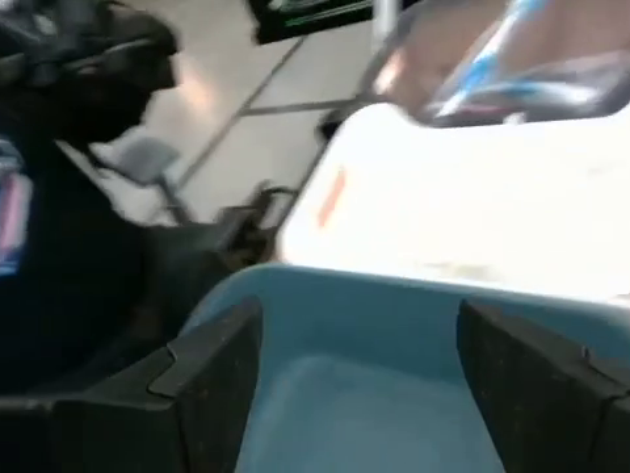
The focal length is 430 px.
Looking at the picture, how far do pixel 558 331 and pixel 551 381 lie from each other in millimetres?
103

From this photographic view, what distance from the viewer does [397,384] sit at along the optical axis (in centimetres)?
23.2

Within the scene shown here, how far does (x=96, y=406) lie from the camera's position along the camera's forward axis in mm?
40

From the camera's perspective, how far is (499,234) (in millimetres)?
215

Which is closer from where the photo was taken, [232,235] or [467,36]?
[232,235]

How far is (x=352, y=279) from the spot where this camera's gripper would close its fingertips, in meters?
0.089

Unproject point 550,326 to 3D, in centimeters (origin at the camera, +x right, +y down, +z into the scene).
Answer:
(8.8, 3.3, 15.6)

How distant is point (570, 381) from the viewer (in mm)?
64

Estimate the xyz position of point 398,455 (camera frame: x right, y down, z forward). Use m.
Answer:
(0.041, 0.109, 0.209)

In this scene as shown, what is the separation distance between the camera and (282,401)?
0.251 metres

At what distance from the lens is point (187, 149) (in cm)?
247.9

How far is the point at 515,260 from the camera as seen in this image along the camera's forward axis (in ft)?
0.693

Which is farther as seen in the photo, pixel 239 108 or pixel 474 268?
pixel 239 108

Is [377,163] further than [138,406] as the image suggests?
Yes

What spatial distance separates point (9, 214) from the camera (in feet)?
1.506

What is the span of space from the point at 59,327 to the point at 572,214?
22.90 inches

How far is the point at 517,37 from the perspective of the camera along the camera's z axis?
32.7cm

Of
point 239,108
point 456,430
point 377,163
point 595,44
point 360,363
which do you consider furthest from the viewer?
point 239,108

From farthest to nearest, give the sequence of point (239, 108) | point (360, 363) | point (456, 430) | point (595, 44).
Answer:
point (239, 108) > point (595, 44) > point (360, 363) > point (456, 430)

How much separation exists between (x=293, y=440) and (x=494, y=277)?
140 mm

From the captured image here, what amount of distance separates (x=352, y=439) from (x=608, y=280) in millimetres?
150

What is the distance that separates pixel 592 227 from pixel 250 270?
178mm

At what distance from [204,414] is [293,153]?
1.959 m

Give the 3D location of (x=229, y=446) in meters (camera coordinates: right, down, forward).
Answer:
(-0.016, 0.039, 0.079)

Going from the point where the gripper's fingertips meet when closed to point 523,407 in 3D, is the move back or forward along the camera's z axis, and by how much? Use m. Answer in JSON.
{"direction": "back", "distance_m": 0.033}

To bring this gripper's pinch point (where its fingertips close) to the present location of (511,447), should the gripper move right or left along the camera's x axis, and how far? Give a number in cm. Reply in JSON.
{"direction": "right", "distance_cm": 2.7}

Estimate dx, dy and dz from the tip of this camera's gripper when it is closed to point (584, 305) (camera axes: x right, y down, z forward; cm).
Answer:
(8.3, 0.5, 3.6)
